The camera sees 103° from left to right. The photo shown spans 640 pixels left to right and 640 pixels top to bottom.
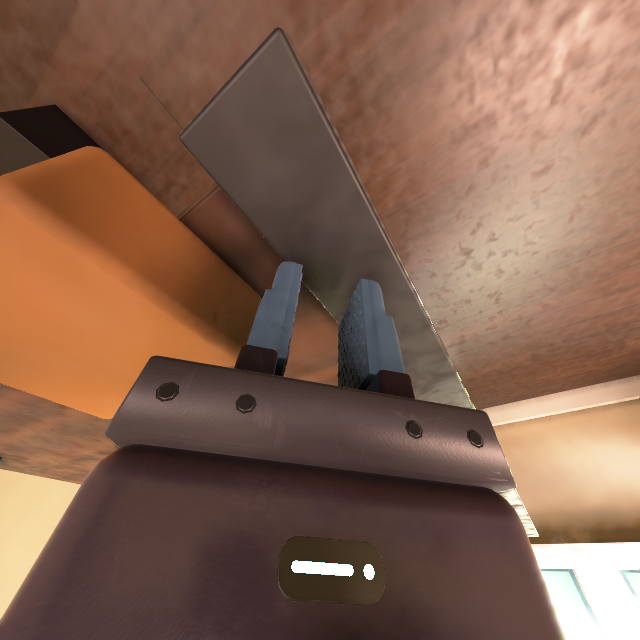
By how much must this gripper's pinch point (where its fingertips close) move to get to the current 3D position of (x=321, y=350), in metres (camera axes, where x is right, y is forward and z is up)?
(0.000, 0.067, -0.034)

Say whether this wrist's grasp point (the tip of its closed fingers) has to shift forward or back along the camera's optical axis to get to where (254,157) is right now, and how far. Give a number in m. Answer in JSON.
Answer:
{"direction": "back", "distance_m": 0.034}

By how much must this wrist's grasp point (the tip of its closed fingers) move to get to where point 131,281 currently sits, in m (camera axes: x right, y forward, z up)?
(-0.070, -0.039, 0.004)

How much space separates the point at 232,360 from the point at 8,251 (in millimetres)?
83

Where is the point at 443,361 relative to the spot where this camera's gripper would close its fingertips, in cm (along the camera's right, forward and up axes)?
(9.0, 5.7, -4.1)

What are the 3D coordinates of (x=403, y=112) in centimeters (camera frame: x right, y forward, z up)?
(22.8, 69.1, 56.6)

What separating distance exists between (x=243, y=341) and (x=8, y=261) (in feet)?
0.28

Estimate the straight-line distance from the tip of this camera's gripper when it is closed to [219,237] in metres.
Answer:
0.06

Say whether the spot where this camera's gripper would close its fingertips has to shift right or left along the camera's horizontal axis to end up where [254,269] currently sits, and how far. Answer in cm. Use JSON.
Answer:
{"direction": "left", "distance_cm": 3.9}

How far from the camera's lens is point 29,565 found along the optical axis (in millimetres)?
584

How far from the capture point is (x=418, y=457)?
61mm

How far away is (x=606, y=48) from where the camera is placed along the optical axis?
1.972 feet

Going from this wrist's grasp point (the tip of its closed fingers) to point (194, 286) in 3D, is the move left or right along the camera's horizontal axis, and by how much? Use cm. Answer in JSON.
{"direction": "left", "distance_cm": 5.8}

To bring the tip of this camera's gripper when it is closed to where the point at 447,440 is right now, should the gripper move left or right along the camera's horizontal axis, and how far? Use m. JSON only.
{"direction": "right", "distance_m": 0.032}

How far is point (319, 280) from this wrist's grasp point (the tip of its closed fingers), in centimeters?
1.3

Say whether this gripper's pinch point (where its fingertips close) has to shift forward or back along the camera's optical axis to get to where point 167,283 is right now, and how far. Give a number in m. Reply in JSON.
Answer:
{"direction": "back", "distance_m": 0.029}

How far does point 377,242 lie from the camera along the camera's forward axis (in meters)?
0.12

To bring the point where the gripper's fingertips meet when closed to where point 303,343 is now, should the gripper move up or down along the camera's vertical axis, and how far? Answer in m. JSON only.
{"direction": "down", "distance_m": 0.028}

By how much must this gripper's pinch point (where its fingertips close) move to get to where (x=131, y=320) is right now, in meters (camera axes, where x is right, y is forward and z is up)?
(-0.079, -0.026, -0.011)

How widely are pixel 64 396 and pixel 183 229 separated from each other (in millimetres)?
130
